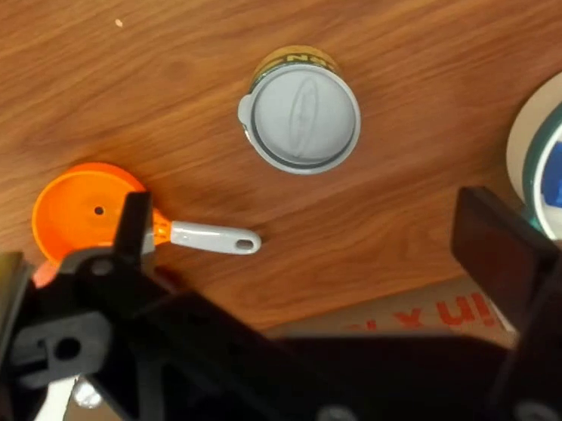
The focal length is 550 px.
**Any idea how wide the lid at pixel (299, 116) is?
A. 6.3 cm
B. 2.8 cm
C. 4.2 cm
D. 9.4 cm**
A

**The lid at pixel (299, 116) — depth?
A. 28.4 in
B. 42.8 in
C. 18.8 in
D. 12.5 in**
D

